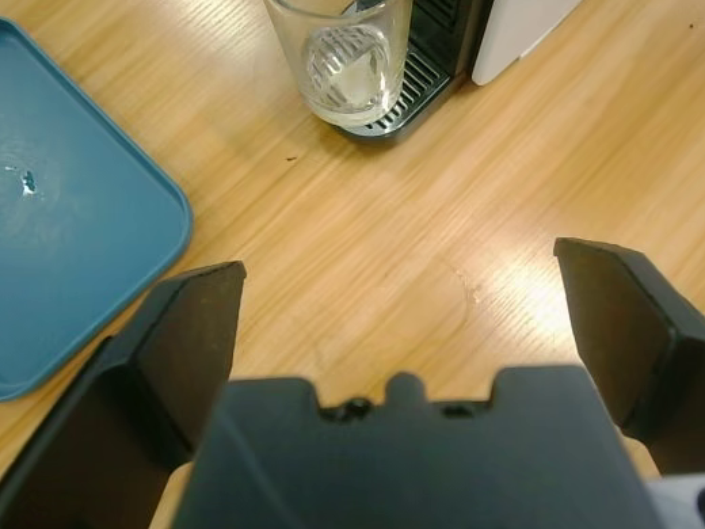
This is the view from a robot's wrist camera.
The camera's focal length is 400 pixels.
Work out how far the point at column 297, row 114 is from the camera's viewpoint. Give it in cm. The point at column 297, row 114 sits about 28.8 cm away.
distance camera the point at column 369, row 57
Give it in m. It's about 0.205 m away.
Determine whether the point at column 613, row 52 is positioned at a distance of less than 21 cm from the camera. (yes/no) No
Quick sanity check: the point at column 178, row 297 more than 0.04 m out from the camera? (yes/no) Yes
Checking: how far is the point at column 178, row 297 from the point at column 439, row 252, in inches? approx 7.6 in
